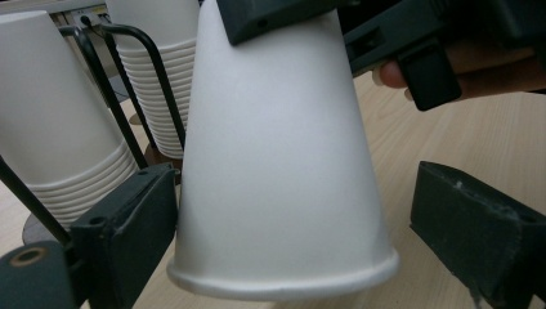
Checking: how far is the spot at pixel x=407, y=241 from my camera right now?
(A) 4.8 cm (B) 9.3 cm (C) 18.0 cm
C
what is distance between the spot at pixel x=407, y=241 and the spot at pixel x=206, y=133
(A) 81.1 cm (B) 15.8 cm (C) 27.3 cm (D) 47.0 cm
B
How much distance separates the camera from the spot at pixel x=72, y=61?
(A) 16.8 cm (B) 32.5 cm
A
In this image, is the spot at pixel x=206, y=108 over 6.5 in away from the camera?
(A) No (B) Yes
A
